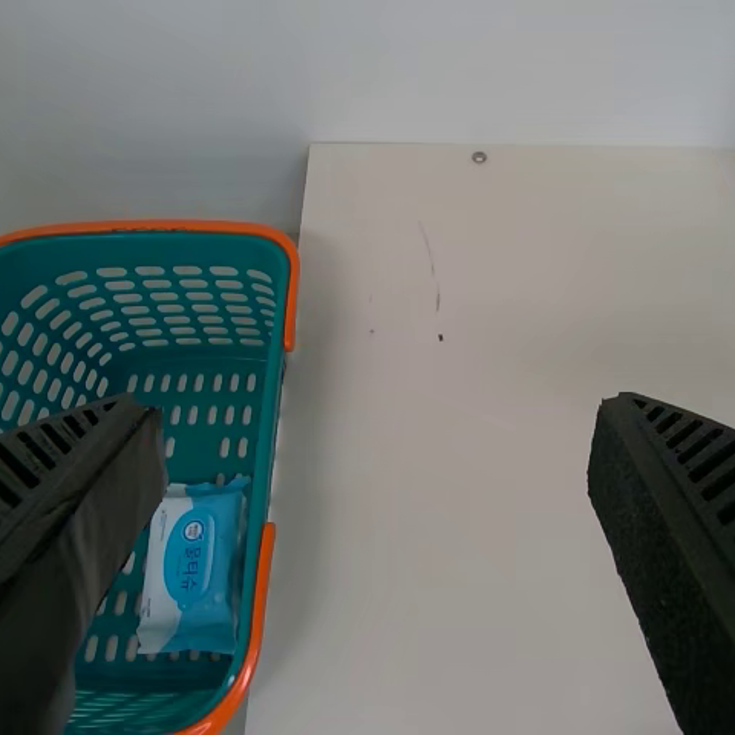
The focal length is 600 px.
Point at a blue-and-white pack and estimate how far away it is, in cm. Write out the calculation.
Pixel: (189, 611)
Endpoints: (185, 650), (198, 485)
Size in the image = √((198 − 185)² + (650 − 485)²) = 166 px
True size ≈ 13.9 cm
Depth = focal length × true size / size in the image = 600 × 13.9 / 166 = 50.2 cm
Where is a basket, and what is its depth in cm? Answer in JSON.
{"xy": [58, 317], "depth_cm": 54.6}
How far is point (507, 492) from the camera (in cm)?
44.4
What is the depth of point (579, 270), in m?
0.533
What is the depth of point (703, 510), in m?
0.082
